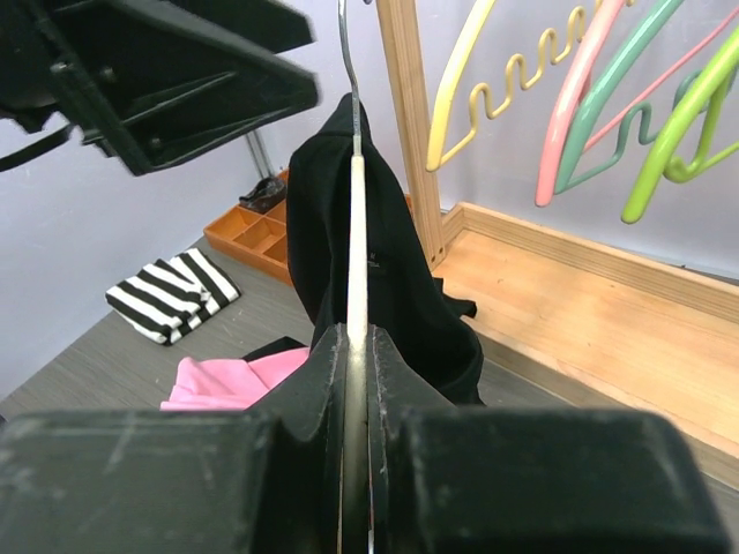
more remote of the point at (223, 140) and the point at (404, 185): The point at (404, 185).
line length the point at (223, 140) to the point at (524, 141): 0.63 m.
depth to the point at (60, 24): 0.15 m.
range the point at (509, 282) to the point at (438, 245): 0.13 m.
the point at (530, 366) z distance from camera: 0.56 m.
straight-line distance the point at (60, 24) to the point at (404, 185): 0.79 m.
